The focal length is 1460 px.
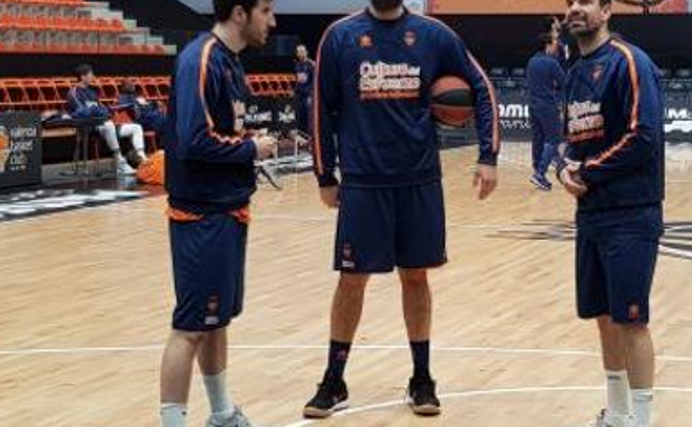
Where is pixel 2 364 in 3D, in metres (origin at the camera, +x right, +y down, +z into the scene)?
(-1.70, 0.75, 7.29)

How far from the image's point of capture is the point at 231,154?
16.4 ft

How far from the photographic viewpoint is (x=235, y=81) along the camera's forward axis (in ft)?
16.9

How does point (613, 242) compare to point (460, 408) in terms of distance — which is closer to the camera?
point (613, 242)

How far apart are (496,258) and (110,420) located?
213 inches

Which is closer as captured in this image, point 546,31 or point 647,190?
point 647,190

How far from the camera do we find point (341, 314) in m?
6.24

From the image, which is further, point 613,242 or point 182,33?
point 182,33

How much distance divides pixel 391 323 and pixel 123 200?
24.5ft

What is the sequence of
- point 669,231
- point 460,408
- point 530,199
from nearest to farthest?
1. point 460,408
2. point 669,231
3. point 530,199

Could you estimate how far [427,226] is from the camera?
6.07 meters

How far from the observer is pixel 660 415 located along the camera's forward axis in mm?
6165

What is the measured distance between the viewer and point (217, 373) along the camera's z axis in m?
5.54

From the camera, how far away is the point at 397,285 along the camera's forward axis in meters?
9.72

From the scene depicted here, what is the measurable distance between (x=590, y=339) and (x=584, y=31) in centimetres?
289

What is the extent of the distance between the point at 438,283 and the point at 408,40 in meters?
4.00

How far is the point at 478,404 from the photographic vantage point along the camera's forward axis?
636 cm

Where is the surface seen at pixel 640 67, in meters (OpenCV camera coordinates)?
(1.06, -0.53, 5.23)

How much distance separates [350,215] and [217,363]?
95 cm

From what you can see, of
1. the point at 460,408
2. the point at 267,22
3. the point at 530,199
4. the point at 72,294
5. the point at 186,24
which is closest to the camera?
the point at 267,22

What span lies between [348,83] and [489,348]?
2.14 meters

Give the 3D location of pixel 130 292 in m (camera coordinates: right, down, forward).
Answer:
(-1.39, 0.51, 9.51)

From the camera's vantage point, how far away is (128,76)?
22.1 metres
